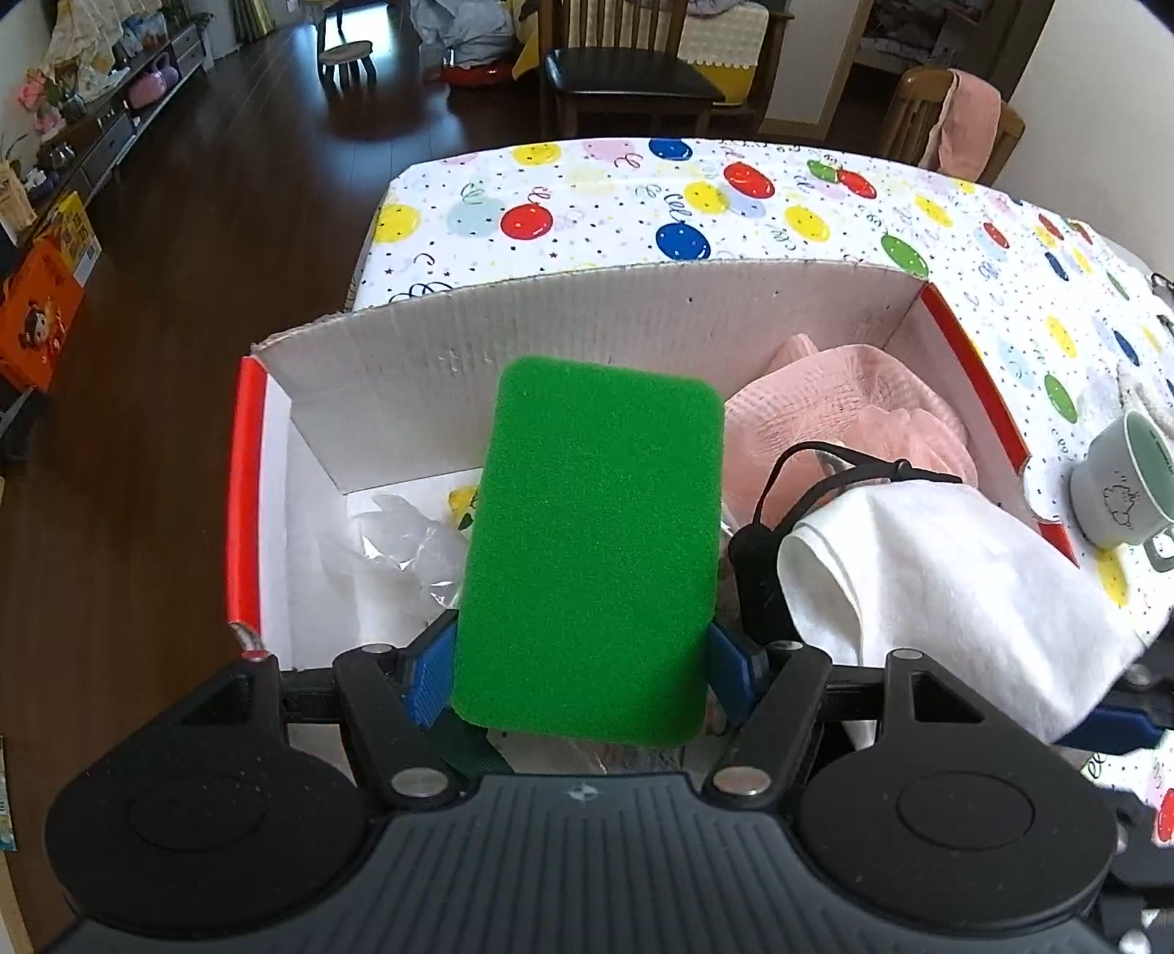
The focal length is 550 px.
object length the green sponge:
3.7 inches
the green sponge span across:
2.3 inches
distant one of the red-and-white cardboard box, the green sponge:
the red-and-white cardboard box
